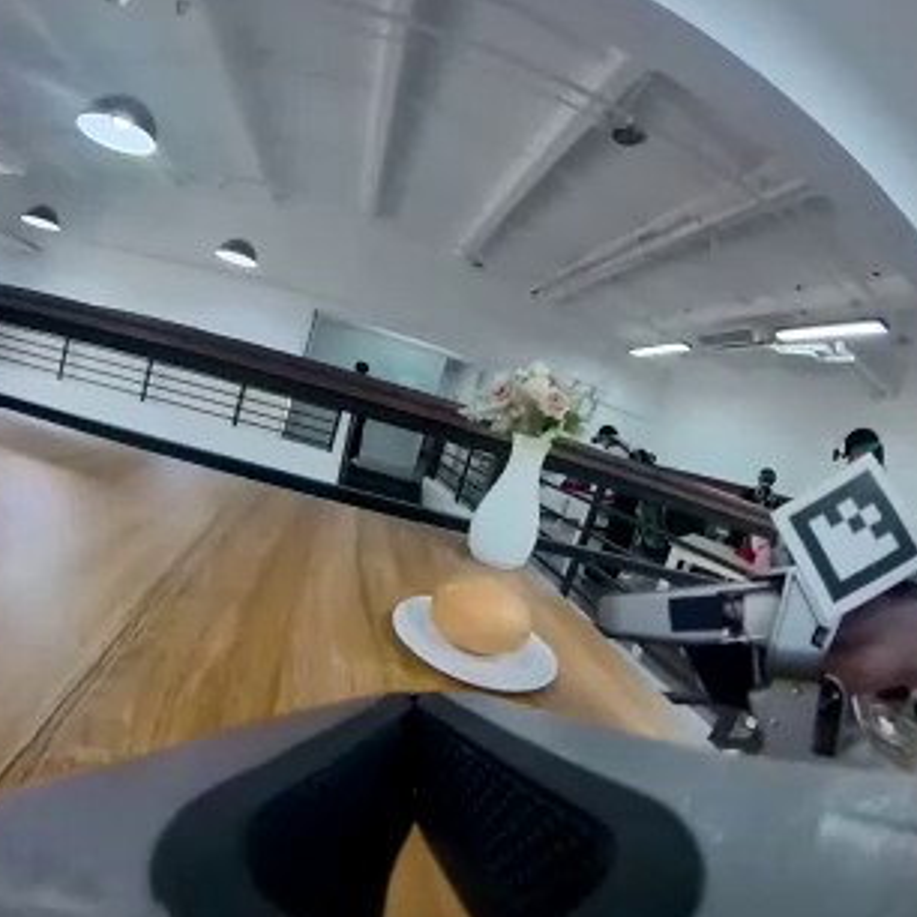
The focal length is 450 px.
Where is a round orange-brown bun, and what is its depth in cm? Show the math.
Position in the image: (483, 615)
Endpoints: (433, 615), (528, 615)
Span in the image = 528 − 433 = 95 px
Real span ≈ 8.2 cm
Depth = focal length × real span / span in the image = 450 × 8.2 / 95 = 38.8 cm
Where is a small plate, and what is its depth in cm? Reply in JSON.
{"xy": [528, 669], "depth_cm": 36.4}
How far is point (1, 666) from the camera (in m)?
0.194
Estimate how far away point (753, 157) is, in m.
2.244
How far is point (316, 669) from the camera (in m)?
0.305
